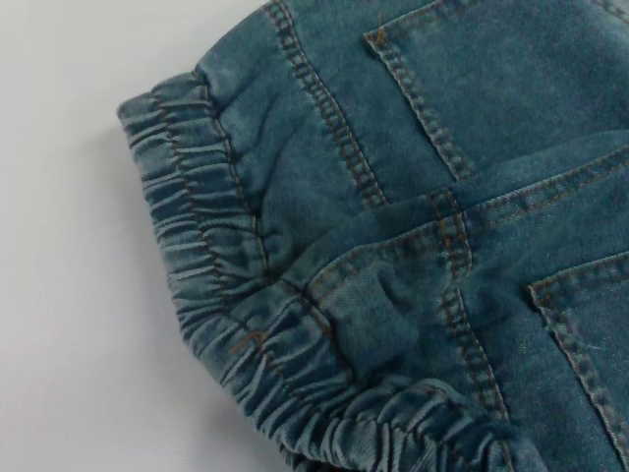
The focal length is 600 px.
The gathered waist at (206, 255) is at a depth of 26.0 cm.
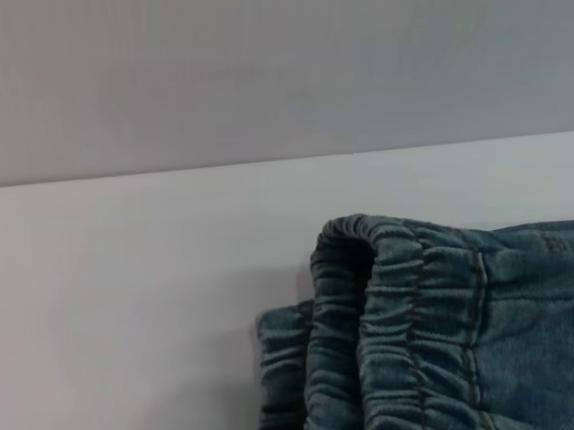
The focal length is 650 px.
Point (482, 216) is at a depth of 34.2 cm.
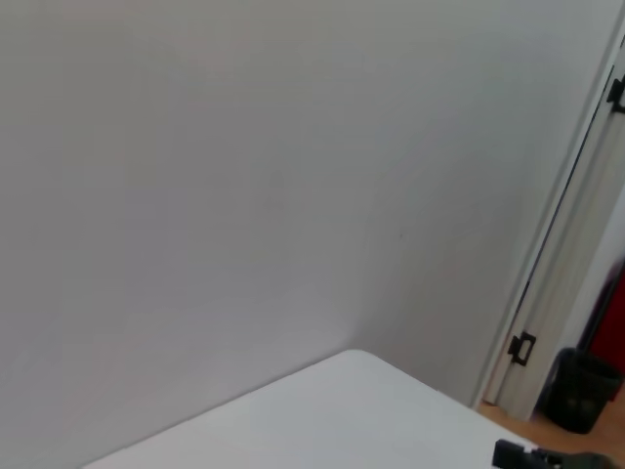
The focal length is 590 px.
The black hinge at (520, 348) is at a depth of 173.2 cm.
